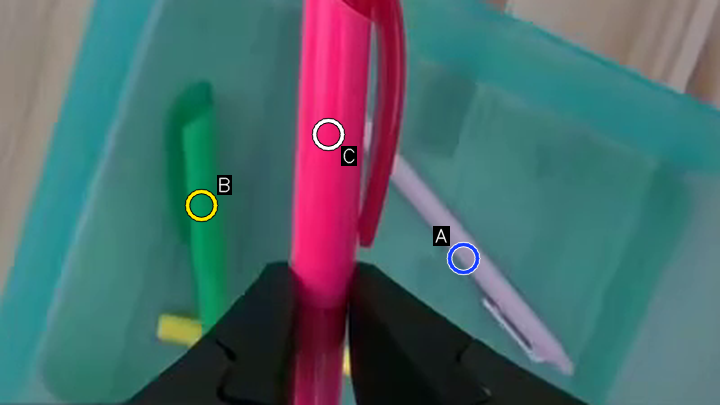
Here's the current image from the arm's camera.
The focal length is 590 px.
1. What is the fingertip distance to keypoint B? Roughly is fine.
That's about 4 inches.
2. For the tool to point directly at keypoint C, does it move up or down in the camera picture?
Move the hand up.
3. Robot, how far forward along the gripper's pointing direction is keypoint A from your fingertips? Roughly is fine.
Something like 4 inches.
